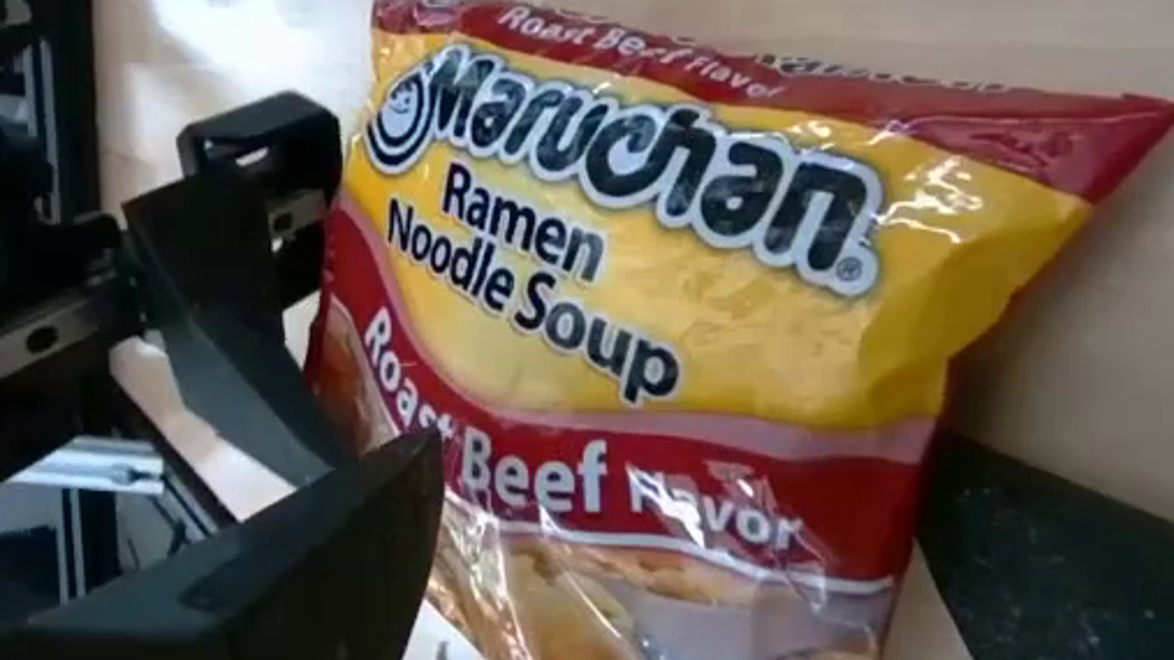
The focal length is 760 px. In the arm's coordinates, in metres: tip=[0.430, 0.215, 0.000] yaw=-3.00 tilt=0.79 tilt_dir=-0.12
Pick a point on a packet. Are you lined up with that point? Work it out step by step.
Packet: pixel (644, 355)
Spot straight below the gripper: (697, 455)
Offset right in the image ≈ 0.002 m
Offset up in the image ≈ 0.017 m
Image right, in the arm's axes = (cos(yaw), sin(yaw)) = (cos(-3.00), sin(-3.00)) = (-0.990, -0.141)
Image up, in the arm's axes = (-sin(yaw), cos(yaw)) = (0.141, -0.990)
Move = offset right · image right + offset up · image up = 0.002 · (-0.990, -0.141) + 0.017 · (0.141, -0.990) = (0.000, -0.017) m
New position = tip + move = (0.430, 0.215) + (0.000, -0.017) = (0.430, 0.198) m
Length of the move = √(0.000² + (-0.017)²) = 0.017 m
Lined up (within 0.02 m)? 0.017 < 0.02, so yes
